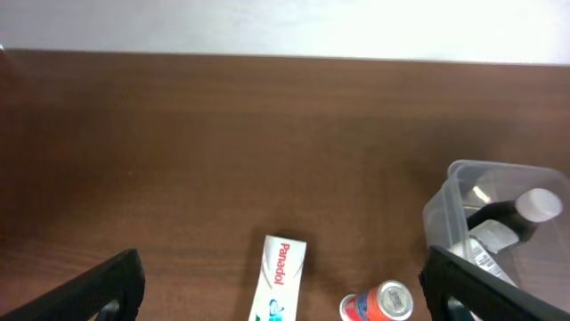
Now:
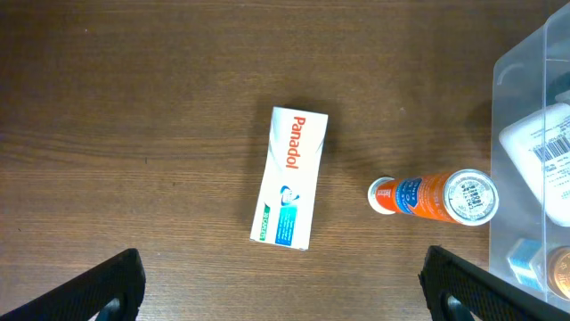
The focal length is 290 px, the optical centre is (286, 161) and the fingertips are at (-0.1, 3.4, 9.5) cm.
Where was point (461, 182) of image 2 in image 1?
[388, 289]
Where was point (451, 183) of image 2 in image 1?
[382, 290]
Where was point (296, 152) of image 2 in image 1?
[282, 271]
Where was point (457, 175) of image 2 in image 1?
[385, 284]
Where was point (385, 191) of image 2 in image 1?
[350, 304]
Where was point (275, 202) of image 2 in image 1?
[265, 314]
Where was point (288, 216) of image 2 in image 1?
out of view
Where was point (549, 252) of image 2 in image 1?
out of view
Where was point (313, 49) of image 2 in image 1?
[296, 194]
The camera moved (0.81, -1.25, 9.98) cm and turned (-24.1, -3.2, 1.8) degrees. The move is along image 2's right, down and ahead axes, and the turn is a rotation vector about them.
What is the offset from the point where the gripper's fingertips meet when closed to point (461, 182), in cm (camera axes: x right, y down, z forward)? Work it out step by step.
Same point in image 1: (388, 289)
Lens distortion: small
Corrected for the turn = (388, 289) rotated by (24.1, 3.2, -1.8) degrees = (399, 158)
Disparity in x = 399 − 461 = -62 px
Pixels from centre = 399 − 286 = 113 px
Depth = (focal length × move right − pixels from centre × move ahead) / disparity = (290 × 0.81 − 113 × 9.98) / (-62) = (234.9 − 1127.74) / (-62) = -892.84 / (-62) = 14.4 cm
Right of the camera = (x − centre x) × depth / focal length = (461 − 286) × 14.4 / 290 = 8.7 cm
Down from the camera = (y − centre y) × depth / focal length = (182 − 161) × 14.4 / 290 = 1.0 cm
From the fingertips = (right, down, depth) − fingertips = (8.7, 1.0, 14.4) − (-0.1, 3.4, 9.5) = (8.8, -2.4, 4.9) cm
Is that point where the fingertips would close? no
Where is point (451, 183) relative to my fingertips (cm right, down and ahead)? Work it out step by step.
Same point in image 1: (382, 290)
Lens distortion: small
Corrected for the turn = (382, 290) rotated by (24.1, 3.2, -1.8) degrees = (393, 158)
Disparity in x = 393 − 451 = -58 px
Pixels from centre = 393 − 286 = 107 px
Depth = (focal length × move right − pixels from centre × move ahead) / disparity = (290 × 0.81 − 107 × 9.98) / (-58) = (234.9 − 1067.86) / (-58) = -832.96 / (-58) = 14.4 cm
Right of the camera = (x − centre x) × depth / focal length = (451 − 286) × 14.4 / 290 = 8.2 cm
Down from the camera = (y − centre y) × depth / focal length = (183 − 161) × 14.4 / 290 = 1.1 cm
From the fingertips = (right, down, depth) − fingertips = (8.2, 1.1, 14.4) − (-0.1, 3.4, 9.5) = (8.3, -2.3, 4.9) cm
Is that point where the fingertips would close? no
